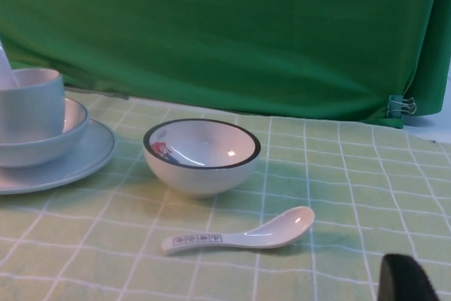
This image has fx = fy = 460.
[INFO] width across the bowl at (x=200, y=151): 99 millimeters.
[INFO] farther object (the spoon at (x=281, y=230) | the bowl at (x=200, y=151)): The bowl.
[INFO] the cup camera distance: 419 millimeters.
